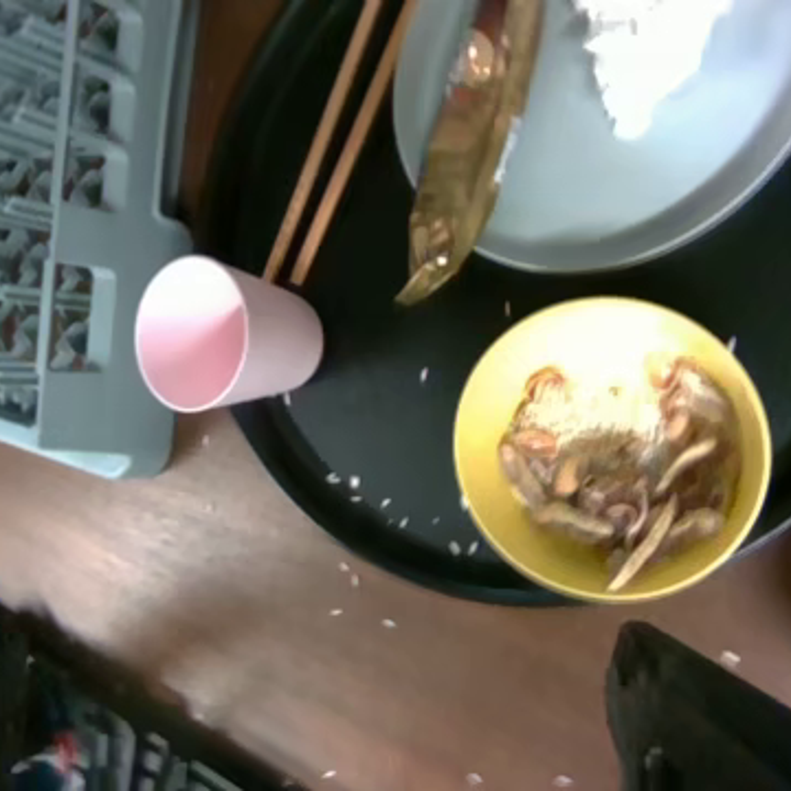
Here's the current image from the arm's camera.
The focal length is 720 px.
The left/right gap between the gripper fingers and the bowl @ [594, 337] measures 4.8 inches to the right.
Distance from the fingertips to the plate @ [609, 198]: 11.3 inches.
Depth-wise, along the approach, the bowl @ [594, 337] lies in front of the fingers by 8.7 inches.
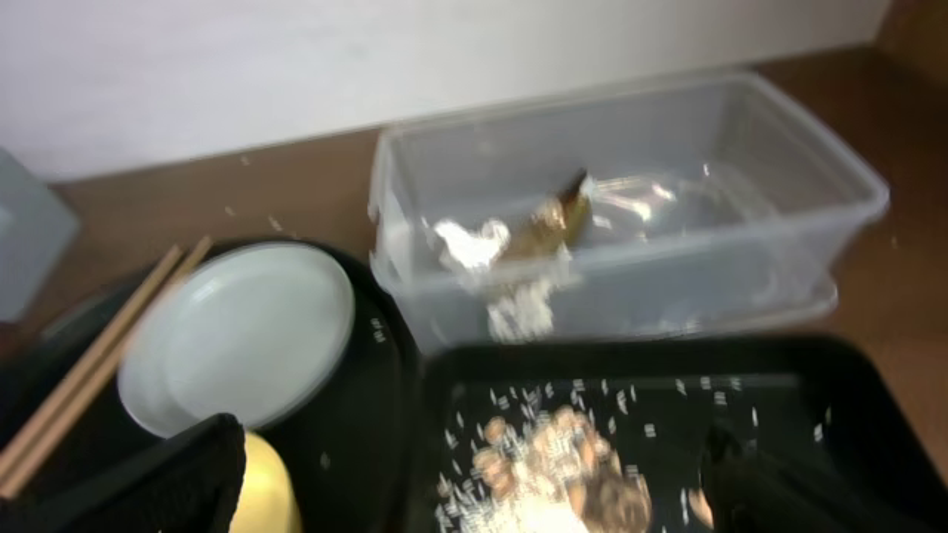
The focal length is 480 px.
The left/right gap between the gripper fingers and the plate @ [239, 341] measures 7.5 inches to the left.
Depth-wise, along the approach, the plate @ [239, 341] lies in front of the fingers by 10.1 inches.
